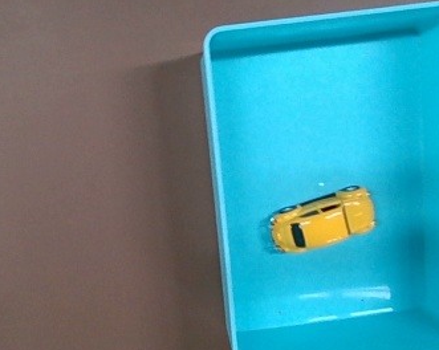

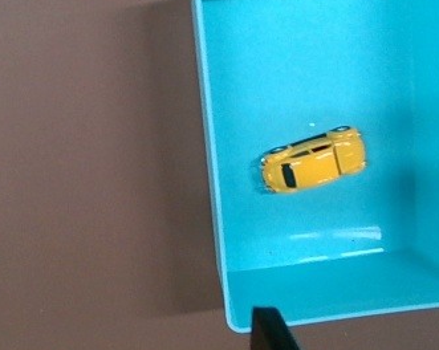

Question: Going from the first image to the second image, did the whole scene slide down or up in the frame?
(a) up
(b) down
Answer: (a)

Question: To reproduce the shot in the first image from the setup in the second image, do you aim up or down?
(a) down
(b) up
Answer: (b)

